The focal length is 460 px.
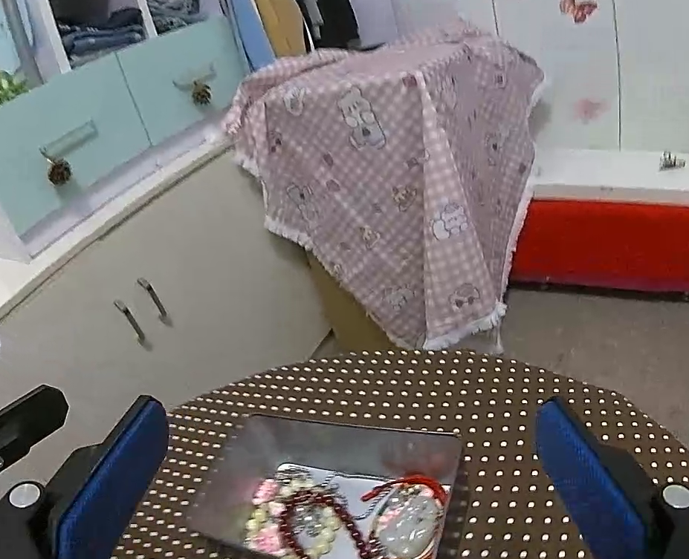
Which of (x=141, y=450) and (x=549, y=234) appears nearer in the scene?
(x=141, y=450)

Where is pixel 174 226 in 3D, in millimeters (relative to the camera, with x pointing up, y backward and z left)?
(110, -903, 353)

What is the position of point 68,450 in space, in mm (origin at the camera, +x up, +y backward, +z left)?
(-321, -704, 518)

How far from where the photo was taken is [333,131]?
0.95 metres

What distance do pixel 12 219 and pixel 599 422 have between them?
92.2cm

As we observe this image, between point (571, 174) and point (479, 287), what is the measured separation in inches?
23.61

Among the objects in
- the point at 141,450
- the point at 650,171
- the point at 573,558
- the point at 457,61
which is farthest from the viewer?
the point at 650,171

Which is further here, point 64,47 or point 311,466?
point 64,47

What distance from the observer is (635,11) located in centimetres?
100.2

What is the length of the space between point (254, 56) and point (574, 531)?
47.38 inches

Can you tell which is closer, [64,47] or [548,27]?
[64,47]

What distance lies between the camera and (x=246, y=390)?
409mm

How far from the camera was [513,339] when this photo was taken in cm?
128.5

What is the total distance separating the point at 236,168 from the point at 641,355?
3.889 feet

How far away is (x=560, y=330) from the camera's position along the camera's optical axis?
4.114 ft

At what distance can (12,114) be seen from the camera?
646mm

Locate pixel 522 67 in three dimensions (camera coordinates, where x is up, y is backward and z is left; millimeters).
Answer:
(608, -1151, -510)

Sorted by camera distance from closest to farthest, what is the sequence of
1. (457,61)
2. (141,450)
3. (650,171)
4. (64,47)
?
1. (141,450)
2. (64,47)
3. (457,61)
4. (650,171)

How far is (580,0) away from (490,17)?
30.7 centimetres

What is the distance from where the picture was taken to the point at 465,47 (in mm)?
993

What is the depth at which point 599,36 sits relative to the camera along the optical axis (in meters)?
1.12

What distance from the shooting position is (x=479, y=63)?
1028 mm

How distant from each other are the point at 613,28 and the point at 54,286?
1.59m
